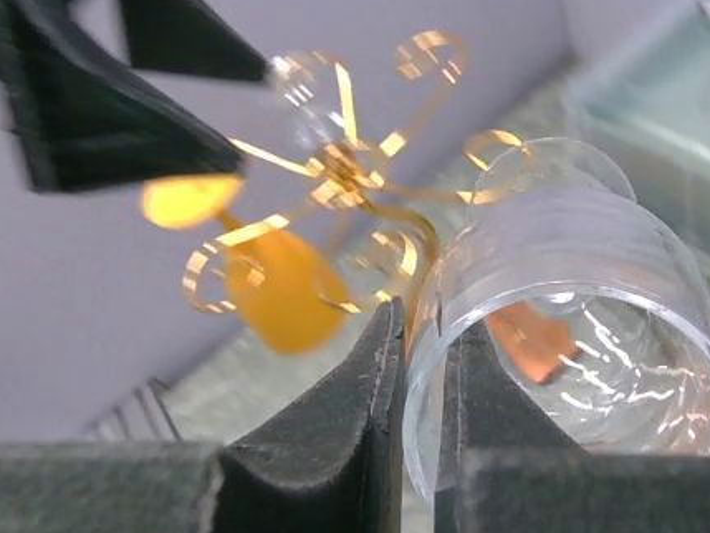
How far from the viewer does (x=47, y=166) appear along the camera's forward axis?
0.314 metres

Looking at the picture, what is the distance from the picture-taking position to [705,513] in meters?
0.030

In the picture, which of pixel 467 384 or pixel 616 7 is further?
pixel 616 7

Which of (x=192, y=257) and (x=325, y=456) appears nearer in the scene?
(x=325, y=456)

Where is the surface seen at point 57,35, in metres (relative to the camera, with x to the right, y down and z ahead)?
(-0.111, -0.088, 0.286)

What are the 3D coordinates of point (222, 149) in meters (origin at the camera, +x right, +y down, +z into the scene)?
(-0.057, -0.052, 0.325)

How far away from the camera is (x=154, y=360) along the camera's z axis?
0.911 m

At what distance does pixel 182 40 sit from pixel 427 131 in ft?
1.892

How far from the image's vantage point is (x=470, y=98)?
3.069 feet

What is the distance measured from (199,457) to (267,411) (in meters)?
0.799

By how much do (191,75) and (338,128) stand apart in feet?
0.517

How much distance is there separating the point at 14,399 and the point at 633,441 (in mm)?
822

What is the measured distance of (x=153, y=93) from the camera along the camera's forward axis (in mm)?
311

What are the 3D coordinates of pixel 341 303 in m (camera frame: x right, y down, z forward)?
(-0.009, 0.030, 0.595)

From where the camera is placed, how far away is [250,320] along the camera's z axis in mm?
588

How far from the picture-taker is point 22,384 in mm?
842

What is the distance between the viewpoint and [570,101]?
614 mm

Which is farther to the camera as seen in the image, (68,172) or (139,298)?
(139,298)

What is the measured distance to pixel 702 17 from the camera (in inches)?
23.29

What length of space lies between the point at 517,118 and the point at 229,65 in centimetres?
63.2

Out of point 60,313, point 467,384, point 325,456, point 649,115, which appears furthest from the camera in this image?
point 60,313

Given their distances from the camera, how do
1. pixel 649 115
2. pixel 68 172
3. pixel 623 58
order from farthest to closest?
1. pixel 623 58
2. pixel 649 115
3. pixel 68 172
